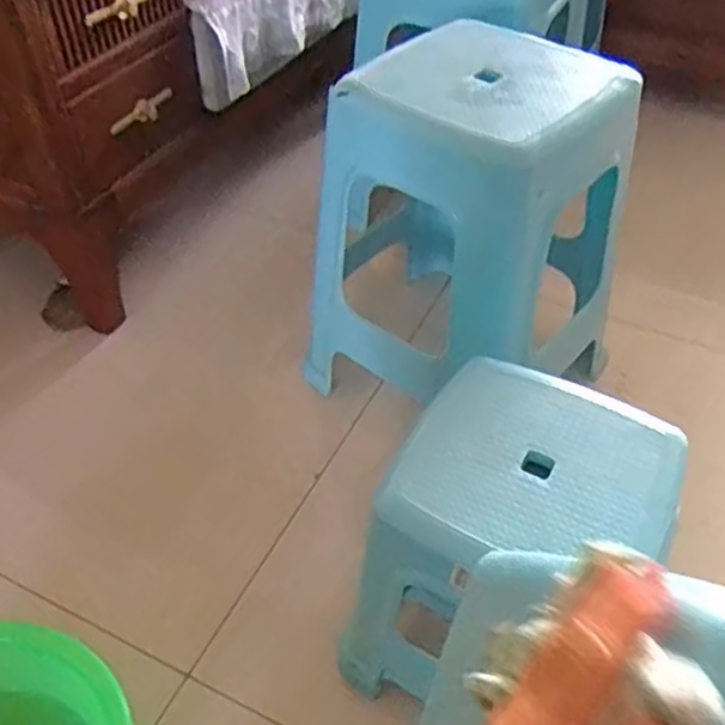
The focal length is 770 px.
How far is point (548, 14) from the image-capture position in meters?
1.188

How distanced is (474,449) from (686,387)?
648 millimetres

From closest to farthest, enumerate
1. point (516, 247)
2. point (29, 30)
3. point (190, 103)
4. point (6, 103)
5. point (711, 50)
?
point (516, 247)
point (29, 30)
point (6, 103)
point (190, 103)
point (711, 50)

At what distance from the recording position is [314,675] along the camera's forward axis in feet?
2.844

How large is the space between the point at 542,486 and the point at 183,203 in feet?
3.072

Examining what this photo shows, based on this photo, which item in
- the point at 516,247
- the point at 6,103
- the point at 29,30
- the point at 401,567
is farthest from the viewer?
the point at 6,103

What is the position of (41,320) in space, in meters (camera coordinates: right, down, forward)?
(-0.578, -0.076, 1.390)

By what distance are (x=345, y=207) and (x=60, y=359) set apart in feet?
1.903

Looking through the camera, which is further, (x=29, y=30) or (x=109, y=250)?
(x=109, y=250)

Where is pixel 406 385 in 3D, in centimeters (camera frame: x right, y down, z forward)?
(6.7, 3.6, 118.2)

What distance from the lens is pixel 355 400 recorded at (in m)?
1.181

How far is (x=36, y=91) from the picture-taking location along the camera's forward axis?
108.2cm

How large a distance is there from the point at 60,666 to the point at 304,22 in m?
1.160

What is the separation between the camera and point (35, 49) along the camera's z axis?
3.347ft

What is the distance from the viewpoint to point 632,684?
29.3 centimetres

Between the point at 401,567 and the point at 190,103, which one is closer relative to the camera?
the point at 401,567

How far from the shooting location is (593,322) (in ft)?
3.536

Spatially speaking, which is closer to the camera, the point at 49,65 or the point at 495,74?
the point at 495,74

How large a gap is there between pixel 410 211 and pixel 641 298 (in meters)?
0.418

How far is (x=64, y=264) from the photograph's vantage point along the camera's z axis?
1.305m

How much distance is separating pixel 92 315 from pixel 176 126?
1.143ft

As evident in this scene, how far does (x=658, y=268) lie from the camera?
1338 millimetres

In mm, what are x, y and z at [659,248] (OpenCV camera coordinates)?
(525, -202, 1363)
